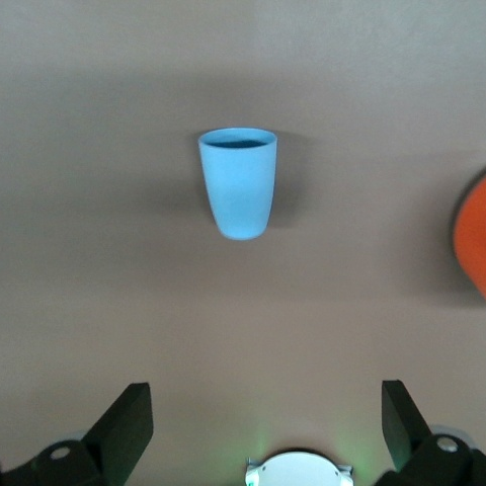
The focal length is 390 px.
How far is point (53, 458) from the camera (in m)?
0.101
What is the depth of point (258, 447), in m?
0.666
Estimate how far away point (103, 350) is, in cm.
57.9
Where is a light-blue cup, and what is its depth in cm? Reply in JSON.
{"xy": [237, 156], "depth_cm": 37.3}
